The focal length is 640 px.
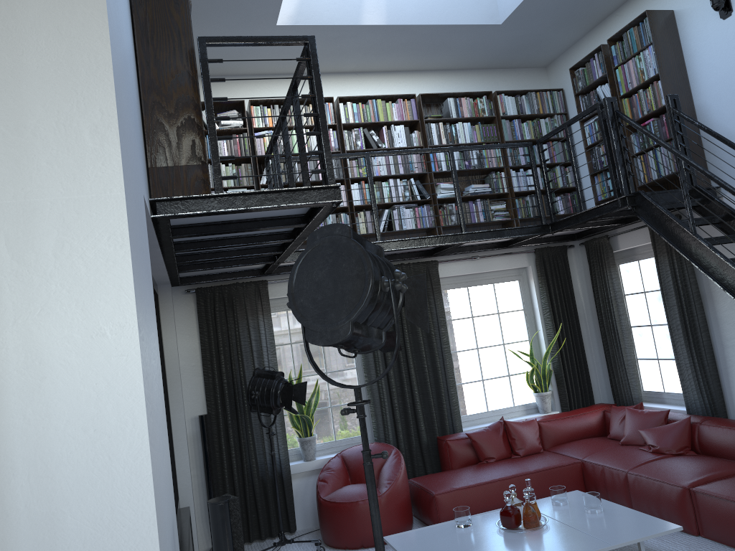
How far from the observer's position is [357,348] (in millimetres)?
1978

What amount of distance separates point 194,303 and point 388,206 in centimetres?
217

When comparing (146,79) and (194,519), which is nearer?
(146,79)

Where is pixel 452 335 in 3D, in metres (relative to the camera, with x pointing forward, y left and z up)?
(6.87, -0.92, -0.92)

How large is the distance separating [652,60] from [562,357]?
3.14m

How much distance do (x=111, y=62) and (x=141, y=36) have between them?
68.9 inches

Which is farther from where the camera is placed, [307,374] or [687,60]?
[307,374]

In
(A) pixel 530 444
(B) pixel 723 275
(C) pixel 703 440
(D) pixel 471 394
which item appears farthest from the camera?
(D) pixel 471 394

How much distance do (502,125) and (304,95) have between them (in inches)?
161

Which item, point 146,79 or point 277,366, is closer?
point 146,79

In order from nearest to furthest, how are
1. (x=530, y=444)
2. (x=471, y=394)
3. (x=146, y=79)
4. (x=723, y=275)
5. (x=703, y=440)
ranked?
(x=146, y=79)
(x=723, y=275)
(x=703, y=440)
(x=530, y=444)
(x=471, y=394)

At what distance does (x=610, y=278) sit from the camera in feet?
21.8

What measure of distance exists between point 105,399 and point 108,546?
0.34m

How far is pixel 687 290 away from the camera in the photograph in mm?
5642

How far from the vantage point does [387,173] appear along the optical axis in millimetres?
6528

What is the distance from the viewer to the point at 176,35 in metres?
3.29

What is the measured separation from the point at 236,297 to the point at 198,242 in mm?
1957

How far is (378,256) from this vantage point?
6.73 ft

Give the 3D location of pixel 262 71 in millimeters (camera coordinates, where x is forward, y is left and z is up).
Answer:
(6536, 1081, 1837)

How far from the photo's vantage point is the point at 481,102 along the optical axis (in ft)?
22.8

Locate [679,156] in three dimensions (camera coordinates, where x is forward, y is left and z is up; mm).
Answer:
(4590, -2251, 673)

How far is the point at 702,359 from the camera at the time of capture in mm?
5563

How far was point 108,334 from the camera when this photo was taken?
156cm
